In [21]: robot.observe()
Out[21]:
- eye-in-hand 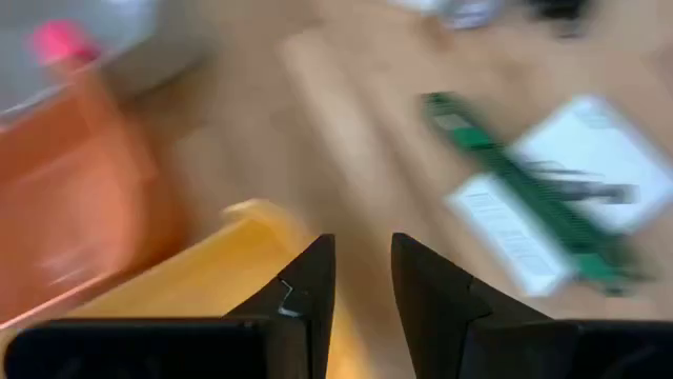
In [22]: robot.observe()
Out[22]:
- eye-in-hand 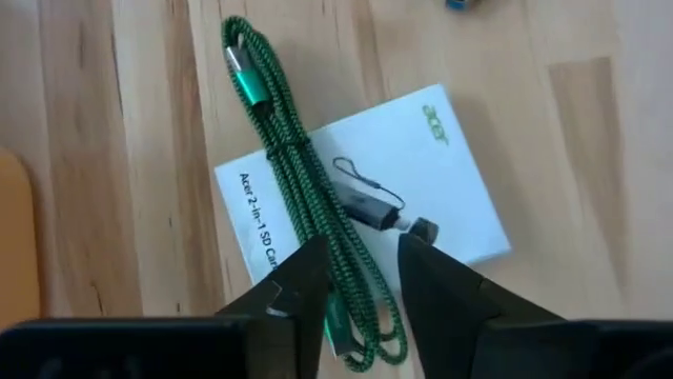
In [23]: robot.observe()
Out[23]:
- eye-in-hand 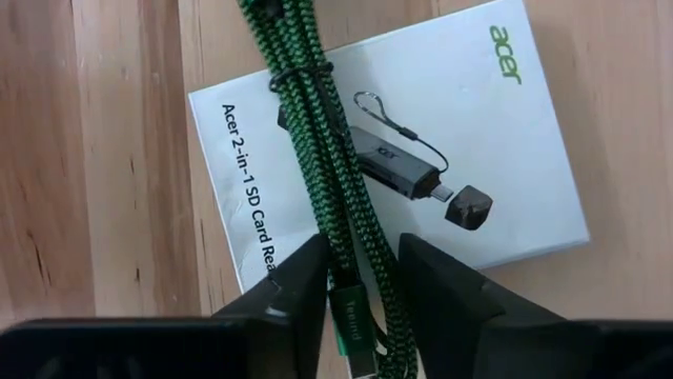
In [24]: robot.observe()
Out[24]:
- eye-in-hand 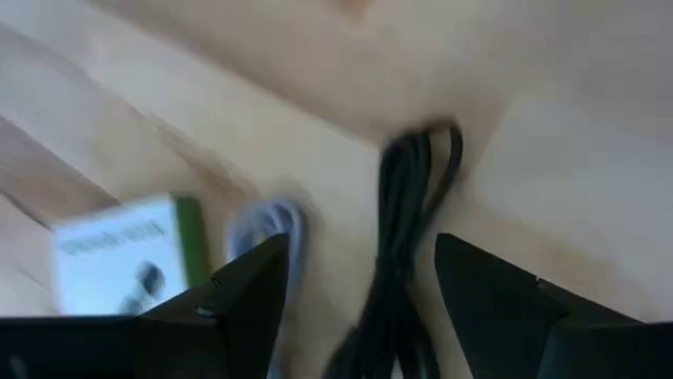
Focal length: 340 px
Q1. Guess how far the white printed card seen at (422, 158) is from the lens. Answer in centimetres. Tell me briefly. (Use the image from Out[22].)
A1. The camera is 15.6 cm from the white printed card seen at (422, 158).

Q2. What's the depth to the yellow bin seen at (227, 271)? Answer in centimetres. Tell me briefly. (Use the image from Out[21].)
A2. Somewhere near 25.2 cm.

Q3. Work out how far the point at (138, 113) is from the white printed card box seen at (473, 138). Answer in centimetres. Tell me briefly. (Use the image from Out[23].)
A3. It's about 12.5 cm.

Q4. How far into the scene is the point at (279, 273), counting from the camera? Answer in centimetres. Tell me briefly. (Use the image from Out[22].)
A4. Close to 7.6 cm.

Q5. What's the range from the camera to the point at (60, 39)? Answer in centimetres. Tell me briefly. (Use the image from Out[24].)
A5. Roughly 19.6 cm.

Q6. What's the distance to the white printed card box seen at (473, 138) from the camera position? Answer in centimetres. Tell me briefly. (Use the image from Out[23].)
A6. The white printed card box seen at (473, 138) sits about 11.0 cm away.

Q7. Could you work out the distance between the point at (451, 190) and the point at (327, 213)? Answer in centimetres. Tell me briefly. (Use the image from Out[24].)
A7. approx 4.9 cm

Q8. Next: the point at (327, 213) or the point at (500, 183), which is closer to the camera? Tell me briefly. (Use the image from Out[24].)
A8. Going with the point at (500, 183).

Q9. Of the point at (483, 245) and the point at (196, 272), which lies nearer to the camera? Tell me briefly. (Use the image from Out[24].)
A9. The point at (483, 245).

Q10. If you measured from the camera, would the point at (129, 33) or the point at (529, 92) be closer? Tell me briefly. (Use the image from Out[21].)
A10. It's the point at (529, 92).

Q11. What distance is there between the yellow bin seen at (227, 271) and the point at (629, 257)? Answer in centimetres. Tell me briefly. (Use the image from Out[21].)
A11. About 27.4 cm apart.

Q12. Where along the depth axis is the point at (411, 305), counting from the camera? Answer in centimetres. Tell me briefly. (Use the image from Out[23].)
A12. Maybe 9.1 cm.

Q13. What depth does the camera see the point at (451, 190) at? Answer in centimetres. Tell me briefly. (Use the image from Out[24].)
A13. 12.3 cm.

